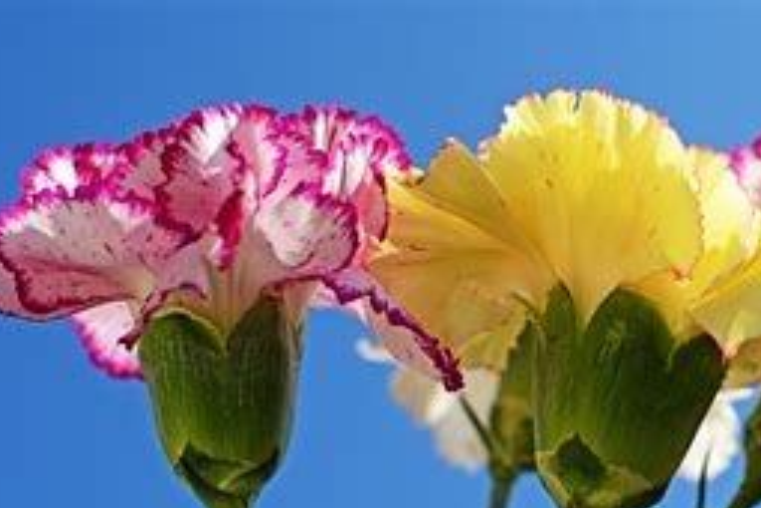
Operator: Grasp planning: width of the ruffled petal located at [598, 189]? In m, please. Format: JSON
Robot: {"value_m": 0.025}
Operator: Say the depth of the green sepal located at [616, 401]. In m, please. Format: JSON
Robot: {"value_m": 0.308}
